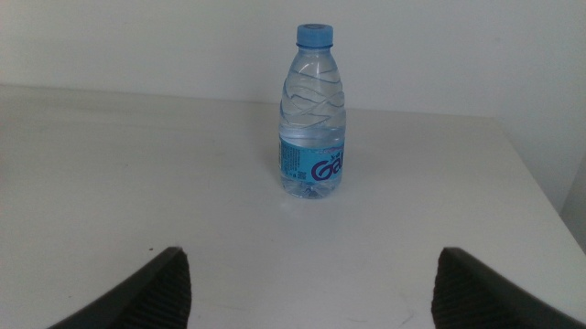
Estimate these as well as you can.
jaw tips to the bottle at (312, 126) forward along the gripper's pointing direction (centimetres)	27.0
